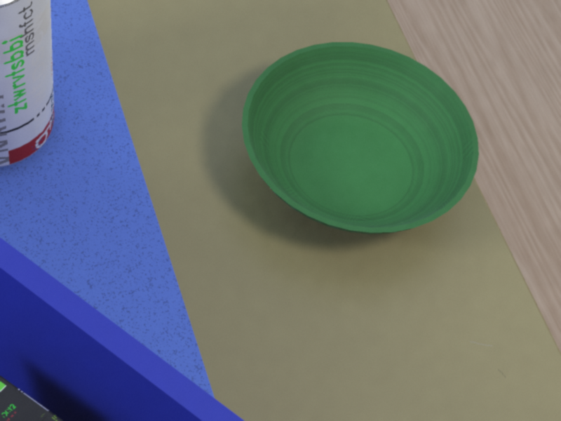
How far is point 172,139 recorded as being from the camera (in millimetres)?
615

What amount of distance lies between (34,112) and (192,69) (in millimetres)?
109

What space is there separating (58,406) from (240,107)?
0.713ft

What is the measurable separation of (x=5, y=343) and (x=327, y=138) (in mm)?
226

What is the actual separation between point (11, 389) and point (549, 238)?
3.389 feet

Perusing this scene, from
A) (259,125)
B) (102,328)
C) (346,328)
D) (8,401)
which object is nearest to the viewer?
(102,328)

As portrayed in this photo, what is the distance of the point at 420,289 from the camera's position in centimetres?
58.3

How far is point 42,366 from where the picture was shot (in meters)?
0.461

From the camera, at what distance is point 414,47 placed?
60.25 inches

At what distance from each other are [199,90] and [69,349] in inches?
9.42

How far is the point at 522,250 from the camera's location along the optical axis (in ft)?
4.488

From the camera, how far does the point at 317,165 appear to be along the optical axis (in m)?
0.614

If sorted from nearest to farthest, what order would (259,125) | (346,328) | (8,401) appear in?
(8,401), (346,328), (259,125)

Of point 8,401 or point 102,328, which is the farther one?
point 8,401

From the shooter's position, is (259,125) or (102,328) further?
(259,125)

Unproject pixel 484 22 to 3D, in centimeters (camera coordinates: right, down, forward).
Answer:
(27.7, -25.6, 157.5)

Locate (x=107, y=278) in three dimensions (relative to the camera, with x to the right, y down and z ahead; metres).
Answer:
(-0.084, 0.033, 0.562)

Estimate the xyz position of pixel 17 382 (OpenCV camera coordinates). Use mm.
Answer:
(-112, 74, 494)

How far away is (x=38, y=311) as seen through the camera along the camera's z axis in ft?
1.394

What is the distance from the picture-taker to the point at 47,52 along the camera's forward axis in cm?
54.9

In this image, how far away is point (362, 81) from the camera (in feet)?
2.085

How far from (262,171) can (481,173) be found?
0.892 metres

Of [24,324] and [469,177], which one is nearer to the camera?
[24,324]
